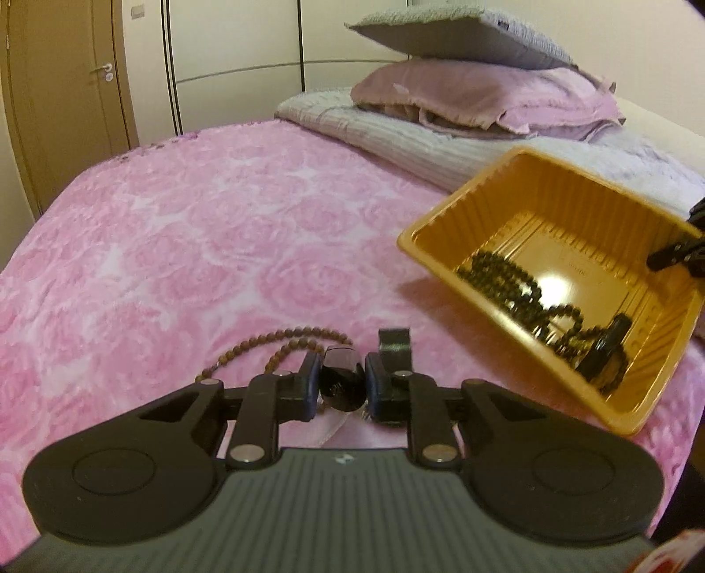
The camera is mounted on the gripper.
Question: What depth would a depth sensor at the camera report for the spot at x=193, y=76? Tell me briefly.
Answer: Somewhere near 1.643m.

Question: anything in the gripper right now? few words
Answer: a small dark, glossy object between the fingertips

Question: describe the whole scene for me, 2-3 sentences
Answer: It's a bedroom with a bed under a pink rose-patterned cover, and pillows on folded striped bedding at the back right. A yellow plastic bin with dark beaded strands and a black item inside is tilted on the right, with part of a black device at its edge. There's a brown door and pale cabinet panels in the background.

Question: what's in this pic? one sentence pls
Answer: A gripper is over a bed with a pink floral cover, with beaded strands in front of it and a tilted yellow bin on the right.

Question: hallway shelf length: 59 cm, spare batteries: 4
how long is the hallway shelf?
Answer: The hallway shelf is 59 cm long.

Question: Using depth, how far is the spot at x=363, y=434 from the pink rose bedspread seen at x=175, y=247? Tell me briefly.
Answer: About 0.358m.

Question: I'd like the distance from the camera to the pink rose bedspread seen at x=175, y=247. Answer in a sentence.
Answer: It's about 0.411m away.

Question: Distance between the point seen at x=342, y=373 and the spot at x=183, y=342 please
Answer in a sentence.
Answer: I'd say 0.197m.

